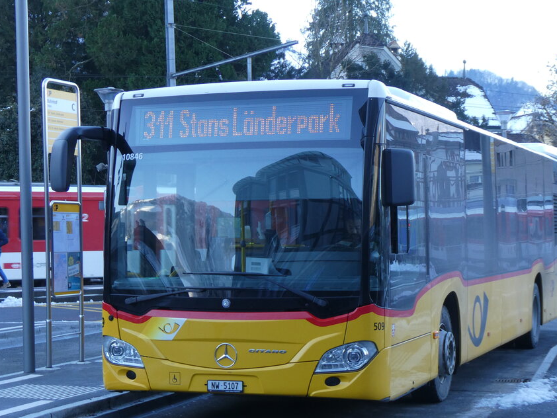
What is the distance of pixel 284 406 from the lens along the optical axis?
30.6ft

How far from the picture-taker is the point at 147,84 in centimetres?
4131

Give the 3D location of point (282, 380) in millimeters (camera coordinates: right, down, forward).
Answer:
(33, 1332, 7492)

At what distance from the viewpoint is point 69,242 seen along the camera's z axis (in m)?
11.3

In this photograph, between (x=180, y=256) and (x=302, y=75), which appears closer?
(x=180, y=256)

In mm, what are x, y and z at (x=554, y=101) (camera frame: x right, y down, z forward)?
(14325, -5586, 50752)

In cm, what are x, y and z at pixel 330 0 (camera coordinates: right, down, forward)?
(330, -1323, 6197)

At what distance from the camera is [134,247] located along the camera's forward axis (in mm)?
7941

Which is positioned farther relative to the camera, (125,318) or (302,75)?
(302,75)

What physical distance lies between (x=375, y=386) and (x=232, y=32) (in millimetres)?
36935

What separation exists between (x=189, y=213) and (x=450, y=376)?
346 cm

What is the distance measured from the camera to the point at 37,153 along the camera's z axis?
46093 mm

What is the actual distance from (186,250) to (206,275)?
0.27 m

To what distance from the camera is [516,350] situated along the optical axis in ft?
45.6

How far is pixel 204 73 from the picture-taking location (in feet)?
141

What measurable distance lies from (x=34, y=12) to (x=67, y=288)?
38.6 m

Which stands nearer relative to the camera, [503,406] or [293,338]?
[293,338]

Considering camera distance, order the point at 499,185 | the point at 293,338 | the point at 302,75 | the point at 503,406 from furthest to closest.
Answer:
the point at 302,75 → the point at 499,185 → the point at 503,406 → the point at 293,338

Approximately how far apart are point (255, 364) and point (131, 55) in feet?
115

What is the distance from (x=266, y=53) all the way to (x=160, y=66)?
5.14 meters

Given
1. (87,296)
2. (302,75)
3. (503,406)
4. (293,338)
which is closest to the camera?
(293,338)

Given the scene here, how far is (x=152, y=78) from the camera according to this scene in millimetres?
41006

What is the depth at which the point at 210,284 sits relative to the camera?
7630 mm
